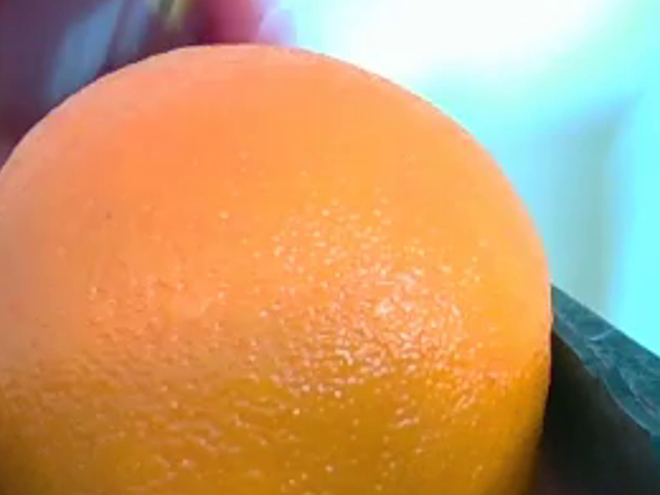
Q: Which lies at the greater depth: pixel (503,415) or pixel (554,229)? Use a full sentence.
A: Between pixel (503,415) and pixel (554,229), the one lying at greater depth is pixel (554,229).
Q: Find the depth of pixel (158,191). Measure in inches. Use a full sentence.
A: The camera is separated from pixel (158,191) by 4.0 inches.
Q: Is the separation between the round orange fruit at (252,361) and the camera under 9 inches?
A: yes
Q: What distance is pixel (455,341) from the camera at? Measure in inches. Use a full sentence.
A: Along the camera's viewing axis, pixel (455,341) is 4.1 inches out.
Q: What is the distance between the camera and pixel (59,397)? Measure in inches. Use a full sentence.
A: From the viewpoint of this photo, pixel (59,397) is 3.9 inches away.
